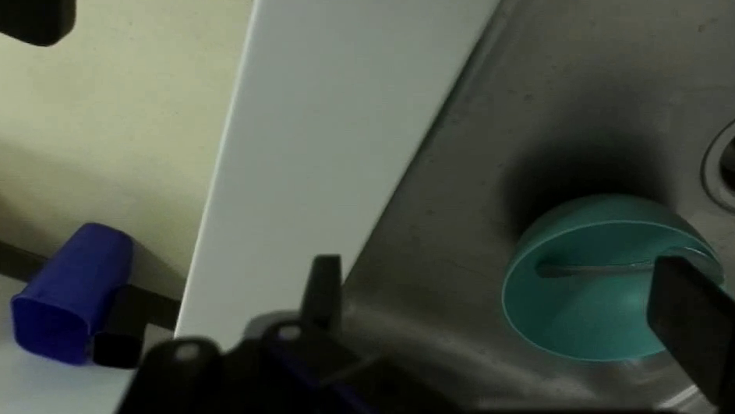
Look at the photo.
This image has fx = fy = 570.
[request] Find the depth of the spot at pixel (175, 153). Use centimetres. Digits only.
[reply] 138.4
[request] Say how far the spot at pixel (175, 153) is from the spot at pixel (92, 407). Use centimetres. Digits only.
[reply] 71.7
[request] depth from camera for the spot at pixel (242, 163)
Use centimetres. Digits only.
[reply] 32.7
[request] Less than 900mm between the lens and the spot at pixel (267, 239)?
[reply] yep
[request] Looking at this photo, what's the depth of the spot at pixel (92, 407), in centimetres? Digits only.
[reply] 151.9
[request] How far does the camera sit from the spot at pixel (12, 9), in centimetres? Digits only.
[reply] 34.8
